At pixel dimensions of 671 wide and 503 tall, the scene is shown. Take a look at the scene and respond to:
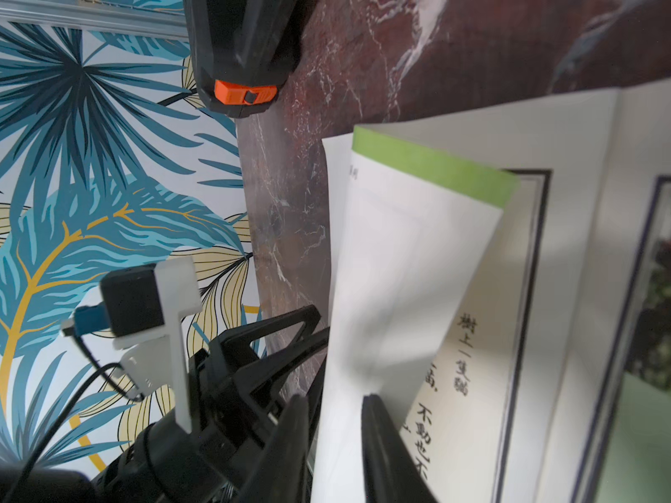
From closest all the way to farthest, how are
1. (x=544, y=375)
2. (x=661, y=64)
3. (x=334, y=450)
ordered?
(x=661, y=64), (x=544, y=375), (x=334, y=450)

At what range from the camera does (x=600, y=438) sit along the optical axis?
0.08 meters

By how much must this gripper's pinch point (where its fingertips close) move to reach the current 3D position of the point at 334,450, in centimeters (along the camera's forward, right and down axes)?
(2.3, 0.0, 2.8)

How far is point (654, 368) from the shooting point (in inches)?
2.79

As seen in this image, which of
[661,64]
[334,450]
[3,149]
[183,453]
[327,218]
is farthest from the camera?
[3,149]

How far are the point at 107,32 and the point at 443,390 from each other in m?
0.79

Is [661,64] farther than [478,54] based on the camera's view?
No

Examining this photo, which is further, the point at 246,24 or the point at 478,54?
the point at 246,24

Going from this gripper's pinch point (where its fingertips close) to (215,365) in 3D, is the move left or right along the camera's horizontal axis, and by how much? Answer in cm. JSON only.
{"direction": "left", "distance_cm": 8.3}

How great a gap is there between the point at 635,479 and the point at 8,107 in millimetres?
825

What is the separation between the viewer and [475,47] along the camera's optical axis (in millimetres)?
100

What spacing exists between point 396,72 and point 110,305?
182mm

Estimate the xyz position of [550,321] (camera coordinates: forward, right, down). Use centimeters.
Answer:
(9.0, 6.8, 2.1)

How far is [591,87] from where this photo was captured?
73 millimetres

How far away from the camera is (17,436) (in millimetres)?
514

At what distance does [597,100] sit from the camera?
0.235 ft

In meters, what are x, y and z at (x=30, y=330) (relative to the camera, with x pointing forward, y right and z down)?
(0.513, -0.558, 0.135)

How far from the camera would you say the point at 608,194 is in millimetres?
72

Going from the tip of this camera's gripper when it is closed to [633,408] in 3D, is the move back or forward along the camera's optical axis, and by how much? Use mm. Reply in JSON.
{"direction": "back", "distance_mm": 20}

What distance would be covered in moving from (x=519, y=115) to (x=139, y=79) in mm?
721

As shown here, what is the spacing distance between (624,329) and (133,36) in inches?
31.66

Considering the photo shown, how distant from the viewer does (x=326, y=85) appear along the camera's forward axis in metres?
0.20

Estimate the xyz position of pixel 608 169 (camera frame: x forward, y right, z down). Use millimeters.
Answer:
(72, 69, -19)

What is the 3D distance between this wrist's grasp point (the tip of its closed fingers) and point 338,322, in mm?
28

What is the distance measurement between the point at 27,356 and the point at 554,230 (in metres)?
0.78

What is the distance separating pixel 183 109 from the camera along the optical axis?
0.60 metres

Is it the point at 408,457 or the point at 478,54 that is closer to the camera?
the point at 408,457
